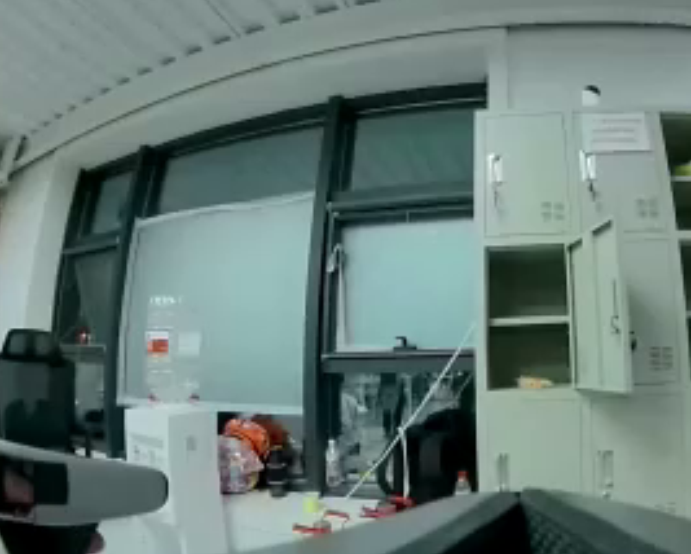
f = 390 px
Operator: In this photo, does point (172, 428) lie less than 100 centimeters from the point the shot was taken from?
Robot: nope
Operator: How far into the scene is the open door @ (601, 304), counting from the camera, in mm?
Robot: The depth is 783 millimeters.
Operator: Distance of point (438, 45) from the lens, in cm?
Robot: Roughly 188.9 centimeters from the viewpoint.
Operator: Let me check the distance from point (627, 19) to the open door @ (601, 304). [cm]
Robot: The distance is about 170.0 centimeters.
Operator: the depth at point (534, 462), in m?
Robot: 0.897 meters.
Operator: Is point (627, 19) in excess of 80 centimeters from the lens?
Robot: yep
